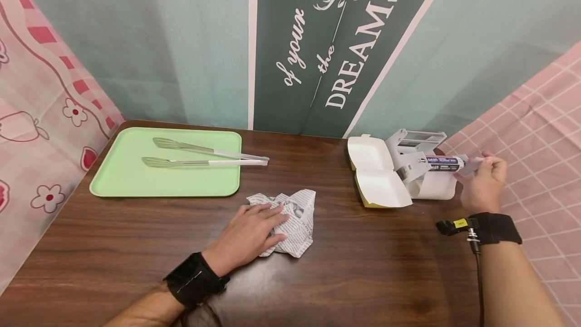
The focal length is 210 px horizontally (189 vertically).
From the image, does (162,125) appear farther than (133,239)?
Yes

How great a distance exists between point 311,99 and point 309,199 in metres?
0.283

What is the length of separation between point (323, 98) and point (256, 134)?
23.2 centimetres

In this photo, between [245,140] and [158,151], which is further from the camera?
[245,140]

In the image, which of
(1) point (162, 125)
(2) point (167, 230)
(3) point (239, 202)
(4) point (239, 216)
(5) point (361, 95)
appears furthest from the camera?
(1) point (162, 125)

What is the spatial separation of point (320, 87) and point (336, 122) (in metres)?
0.147

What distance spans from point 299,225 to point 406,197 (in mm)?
292

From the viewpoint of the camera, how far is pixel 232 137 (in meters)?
0.579

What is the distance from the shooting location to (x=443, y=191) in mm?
532

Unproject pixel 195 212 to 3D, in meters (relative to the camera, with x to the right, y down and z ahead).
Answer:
(-0.197, 0.118, 0.453)

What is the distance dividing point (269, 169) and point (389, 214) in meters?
0.333

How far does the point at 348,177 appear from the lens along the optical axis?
0.583m

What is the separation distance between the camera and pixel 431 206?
0.568 m

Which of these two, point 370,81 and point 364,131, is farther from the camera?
point 364,131

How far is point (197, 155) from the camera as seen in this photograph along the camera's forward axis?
51.8cm

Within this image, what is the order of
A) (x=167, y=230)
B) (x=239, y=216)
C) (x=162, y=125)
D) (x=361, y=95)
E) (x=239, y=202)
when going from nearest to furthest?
(x=239, y=216)
(x=167, y=230)
(x=239, y=202)
(x=361, y=95)
(x=162, y=125)

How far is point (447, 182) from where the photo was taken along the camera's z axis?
52.8cm

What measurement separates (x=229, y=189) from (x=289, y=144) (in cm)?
24.7

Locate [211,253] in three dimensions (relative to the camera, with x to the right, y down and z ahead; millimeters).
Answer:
(-116, 153, 323)

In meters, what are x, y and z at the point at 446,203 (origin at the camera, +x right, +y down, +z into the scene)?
(0.451, 0.123, 0.587)

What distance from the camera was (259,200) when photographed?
1.496 ft

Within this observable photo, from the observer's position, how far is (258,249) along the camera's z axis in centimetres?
35.5

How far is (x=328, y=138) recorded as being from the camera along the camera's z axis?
0.676 meters
